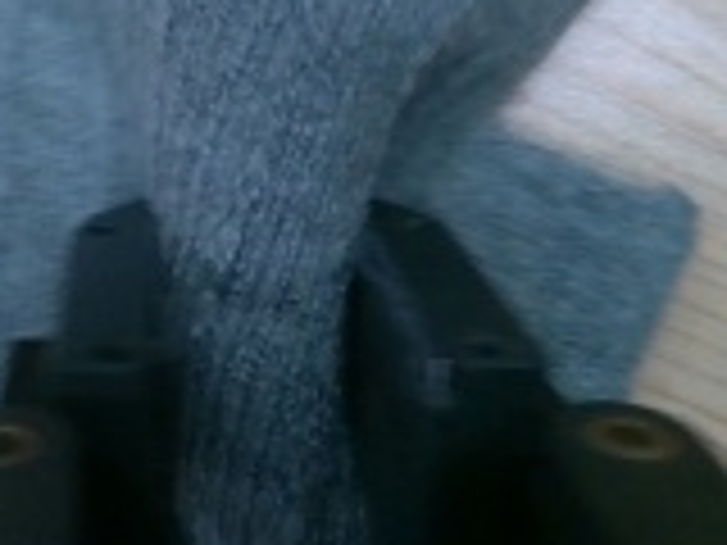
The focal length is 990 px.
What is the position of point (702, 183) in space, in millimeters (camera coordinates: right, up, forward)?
(38, 10, 123)

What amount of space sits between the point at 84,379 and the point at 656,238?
0.219 feet

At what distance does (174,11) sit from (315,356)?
0.034 metres

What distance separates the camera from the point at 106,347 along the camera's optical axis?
0.234 ft

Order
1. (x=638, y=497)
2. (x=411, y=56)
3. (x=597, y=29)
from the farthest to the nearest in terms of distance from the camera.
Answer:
(x=597, y=29) → (x=411, y=56) → (x=638, y=497)

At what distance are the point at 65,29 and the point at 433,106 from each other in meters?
0.036

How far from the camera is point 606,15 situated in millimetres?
112

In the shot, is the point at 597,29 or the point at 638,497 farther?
the point at 597,29

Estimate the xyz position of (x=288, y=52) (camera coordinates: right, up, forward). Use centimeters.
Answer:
(-0.7, 2.0, 8.8)

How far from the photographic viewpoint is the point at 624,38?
12.0cm

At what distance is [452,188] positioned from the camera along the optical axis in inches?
3.90

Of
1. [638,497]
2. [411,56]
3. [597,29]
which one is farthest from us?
[597,29]

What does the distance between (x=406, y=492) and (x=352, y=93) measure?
1.38 inches

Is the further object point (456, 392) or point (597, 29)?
point (597, 29)

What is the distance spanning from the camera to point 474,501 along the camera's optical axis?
0.245ft

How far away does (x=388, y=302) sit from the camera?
0.082 m

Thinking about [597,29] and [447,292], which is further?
[597,29]

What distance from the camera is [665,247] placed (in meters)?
0.113

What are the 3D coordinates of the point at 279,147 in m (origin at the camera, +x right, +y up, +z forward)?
(-0.008, 0.011, 0.088)

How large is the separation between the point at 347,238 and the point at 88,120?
0.089ft

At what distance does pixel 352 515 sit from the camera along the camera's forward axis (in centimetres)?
9.2

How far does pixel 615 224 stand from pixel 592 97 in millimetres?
14

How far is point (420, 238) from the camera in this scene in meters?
0.091
